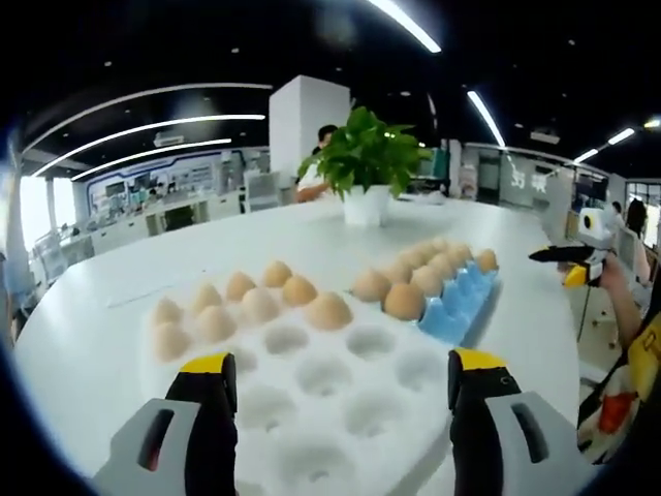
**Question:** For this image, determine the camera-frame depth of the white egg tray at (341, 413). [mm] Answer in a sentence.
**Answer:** From the lens, the white egg tray at (341, 413) is about 114 millimetres away.

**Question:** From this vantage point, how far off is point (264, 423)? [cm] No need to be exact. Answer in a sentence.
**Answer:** In camera coordinates, point (264, 423) has a depth of 10 centimetres.

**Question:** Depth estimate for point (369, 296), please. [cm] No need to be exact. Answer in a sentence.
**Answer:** The range from the camera to point (369, 296) is 24 centimetres.

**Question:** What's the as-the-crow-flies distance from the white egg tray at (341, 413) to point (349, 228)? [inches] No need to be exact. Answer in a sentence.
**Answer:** The Euclidean distance from the white egg tray at (341, 413) to point (349, 228) measures 22 inches.

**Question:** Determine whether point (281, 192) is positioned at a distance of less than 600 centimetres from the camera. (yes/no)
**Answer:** Yes.

